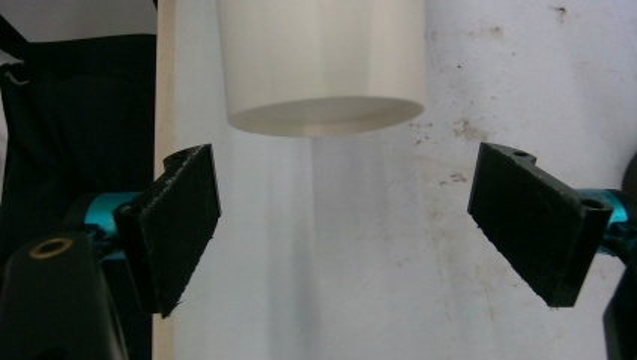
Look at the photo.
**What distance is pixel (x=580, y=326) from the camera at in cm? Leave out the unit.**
17.0

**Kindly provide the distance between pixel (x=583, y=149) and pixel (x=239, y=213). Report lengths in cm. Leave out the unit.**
20.8

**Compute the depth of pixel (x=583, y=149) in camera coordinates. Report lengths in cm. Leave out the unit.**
19.6

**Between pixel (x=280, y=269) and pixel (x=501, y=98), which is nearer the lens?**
pixel (x=280, y=269)

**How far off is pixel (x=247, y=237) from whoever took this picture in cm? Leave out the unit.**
17.8

